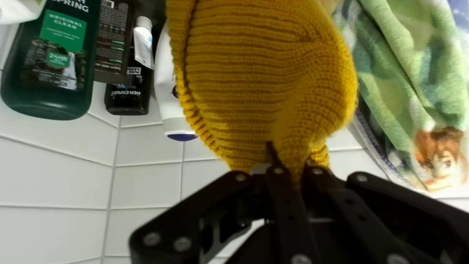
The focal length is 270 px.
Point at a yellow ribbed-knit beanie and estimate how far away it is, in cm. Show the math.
Location: (266, 76)
Endpoints: (177, 91), (356, 91)
Size in pixels = 356 − 177 = 179 px
Physical size ≈ 10.4 cm
Distance from the camera = focal length × physical size ÷ size in pixels = 270 × 10.4 ÷ 179 = 15.7 cm
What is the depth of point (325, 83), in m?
0.14
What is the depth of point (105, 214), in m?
0.44
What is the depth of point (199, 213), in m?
0.10
